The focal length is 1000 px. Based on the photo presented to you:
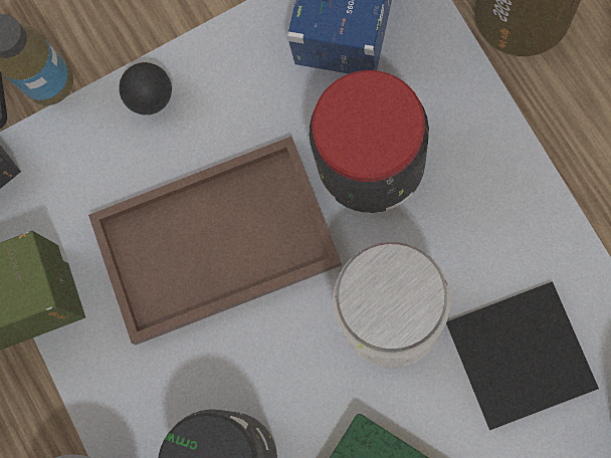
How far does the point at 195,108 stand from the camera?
2.735ft

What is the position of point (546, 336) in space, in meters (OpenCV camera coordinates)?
(0.185, 0.083, 0.766)

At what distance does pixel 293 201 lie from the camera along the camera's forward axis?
0.807m

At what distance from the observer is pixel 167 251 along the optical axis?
808mm

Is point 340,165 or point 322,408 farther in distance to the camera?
point 322,408

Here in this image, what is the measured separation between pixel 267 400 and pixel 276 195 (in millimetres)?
164

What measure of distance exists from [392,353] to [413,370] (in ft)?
0.356

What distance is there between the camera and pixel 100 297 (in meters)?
0.808

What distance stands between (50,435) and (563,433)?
39.9 cm

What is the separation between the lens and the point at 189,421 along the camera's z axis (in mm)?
675

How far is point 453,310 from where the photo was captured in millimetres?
782

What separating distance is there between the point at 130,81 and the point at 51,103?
0.285 ft

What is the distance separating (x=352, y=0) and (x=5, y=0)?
0.313 meters

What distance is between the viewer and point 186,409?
2.573 ft

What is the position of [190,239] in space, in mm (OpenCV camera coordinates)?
(-93, 9, 808)

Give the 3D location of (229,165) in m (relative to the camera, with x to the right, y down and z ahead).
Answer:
(-0.061, -0.052, 0.807)

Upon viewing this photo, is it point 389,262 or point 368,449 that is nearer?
point 389,262

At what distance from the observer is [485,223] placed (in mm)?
793

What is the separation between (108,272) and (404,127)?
10.54 inches

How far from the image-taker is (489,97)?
2.670ft
